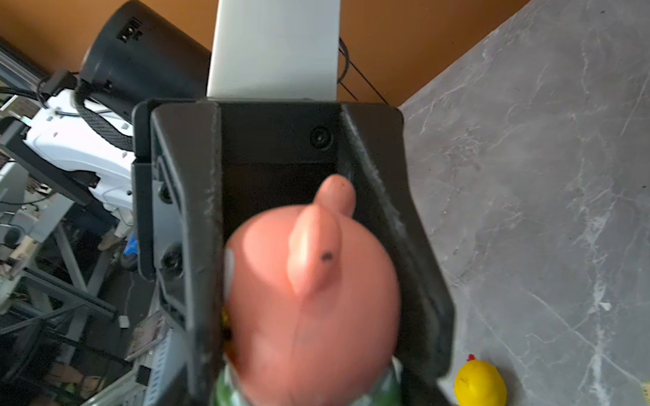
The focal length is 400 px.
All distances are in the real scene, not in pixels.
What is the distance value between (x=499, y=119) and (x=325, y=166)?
43.0cm

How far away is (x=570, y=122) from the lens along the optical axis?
43.5 cm

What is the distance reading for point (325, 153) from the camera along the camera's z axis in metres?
0.141

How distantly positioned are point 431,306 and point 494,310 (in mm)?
355

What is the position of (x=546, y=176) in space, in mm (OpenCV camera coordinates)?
(226, -28, 425)

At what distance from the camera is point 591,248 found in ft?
1.200

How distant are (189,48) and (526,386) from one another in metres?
0.351

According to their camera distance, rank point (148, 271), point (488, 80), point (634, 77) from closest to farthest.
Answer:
point (148, 271)
point (634, 77)
point (488, 80)

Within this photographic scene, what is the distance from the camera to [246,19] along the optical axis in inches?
5.01

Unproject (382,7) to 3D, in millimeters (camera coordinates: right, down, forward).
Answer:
(88, -288, 600)

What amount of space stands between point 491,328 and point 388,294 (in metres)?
0.352

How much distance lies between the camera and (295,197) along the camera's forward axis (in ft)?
0.475

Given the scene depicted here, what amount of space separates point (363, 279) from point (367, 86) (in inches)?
25.33

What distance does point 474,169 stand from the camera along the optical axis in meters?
0.492

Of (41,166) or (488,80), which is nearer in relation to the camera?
(41,166)

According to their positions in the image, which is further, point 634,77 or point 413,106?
point 413,106

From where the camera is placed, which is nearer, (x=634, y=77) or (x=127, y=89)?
(x=127, y=89)

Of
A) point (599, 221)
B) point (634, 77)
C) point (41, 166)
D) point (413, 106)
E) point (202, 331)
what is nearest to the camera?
point (202, 331)

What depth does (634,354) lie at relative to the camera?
0.315 metres

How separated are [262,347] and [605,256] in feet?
1.224

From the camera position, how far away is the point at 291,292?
7.4 cm

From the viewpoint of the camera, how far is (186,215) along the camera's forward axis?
84 millimetres

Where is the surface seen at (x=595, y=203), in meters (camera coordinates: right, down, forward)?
(0.244, -0.003, 0.380)
